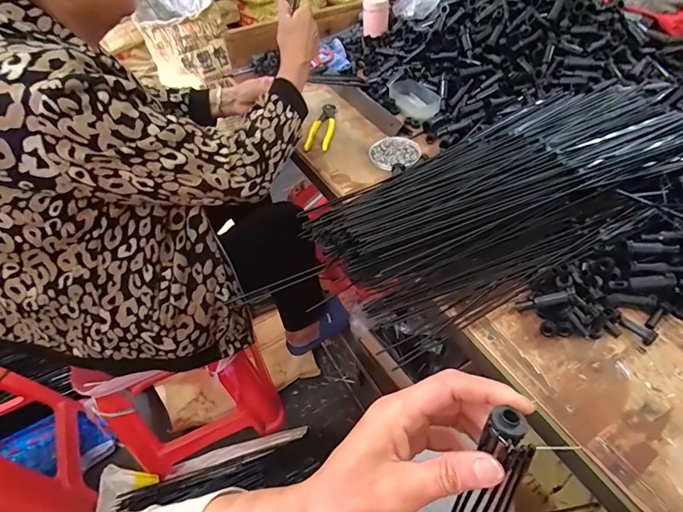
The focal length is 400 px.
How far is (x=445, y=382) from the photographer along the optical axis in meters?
0.239

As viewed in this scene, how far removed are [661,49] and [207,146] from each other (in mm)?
891

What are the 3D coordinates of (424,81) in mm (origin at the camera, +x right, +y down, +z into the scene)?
(175, -368, 845)

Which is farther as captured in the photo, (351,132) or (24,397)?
(24,397)

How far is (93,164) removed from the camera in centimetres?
49.1

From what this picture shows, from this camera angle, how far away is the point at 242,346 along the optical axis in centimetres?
83.3

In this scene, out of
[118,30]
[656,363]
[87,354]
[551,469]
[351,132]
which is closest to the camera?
[656,363]

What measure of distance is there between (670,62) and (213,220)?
40.47 inches

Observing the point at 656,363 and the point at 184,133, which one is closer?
the point at 656,363

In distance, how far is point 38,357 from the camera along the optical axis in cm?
123.9

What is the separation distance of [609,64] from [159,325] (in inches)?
35.96

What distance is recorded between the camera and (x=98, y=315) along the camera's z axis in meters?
0.639

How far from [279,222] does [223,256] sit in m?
0.124

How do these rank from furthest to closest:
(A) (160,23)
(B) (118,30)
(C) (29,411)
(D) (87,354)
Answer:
(B) (118,30) → (A) (160,23) → (C) (29,411) → (D) (87,354)

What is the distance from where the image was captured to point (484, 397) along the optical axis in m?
0.234

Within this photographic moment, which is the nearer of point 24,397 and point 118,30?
point 24,397

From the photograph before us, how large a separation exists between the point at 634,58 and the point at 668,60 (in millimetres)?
101

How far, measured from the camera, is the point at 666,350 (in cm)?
44.7

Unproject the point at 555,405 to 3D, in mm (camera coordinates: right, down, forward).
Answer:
(222, 155, 416)

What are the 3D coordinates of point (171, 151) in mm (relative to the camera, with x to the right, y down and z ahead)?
(-224, -137, 527)

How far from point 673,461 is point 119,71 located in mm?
728

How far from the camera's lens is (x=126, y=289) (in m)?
0.643

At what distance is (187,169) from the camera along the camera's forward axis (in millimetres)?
547
